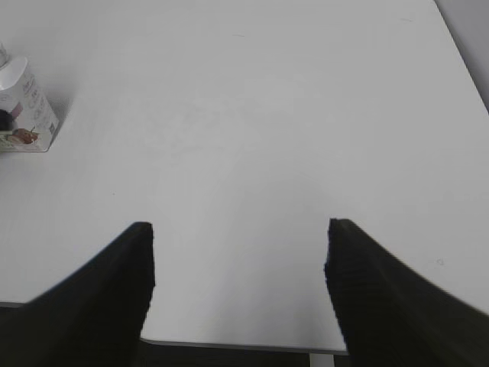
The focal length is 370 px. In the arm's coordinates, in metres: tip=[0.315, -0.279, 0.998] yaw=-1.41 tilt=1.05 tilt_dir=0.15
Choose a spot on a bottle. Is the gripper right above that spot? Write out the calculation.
Bottle: pixel (29, 122)
Going straight down, the gripper lands at: (234, 366)
Error right in the picture ~ -0.212 m
Error up in the picture ~ 0.224 m
Picture right, in the arm's axes = (cos(yaw), sin(yaw)) = (cos(-1.41), sin(-1.41)) = (0.160, -0.987)
Picture up, in the arm's axes = (-sin(yaw), cos(yaw)) = (0.987, 0.160)
Move = error right * picture right + error up * picture up = -0.212 * (0.160, -0.987) + 0.224 * (0.987, 0.160) = (0.187, 0.245) m
Goal = tip + move = (0.315, -0.279) + (0.187, 0.245) = (0.502, -0.034) m
Length of the move = sqrt(0.187**2 + 0.245**2) = 0.308 m
Lined up (within 0.02 m)? 0.308 >= 0.02, so no
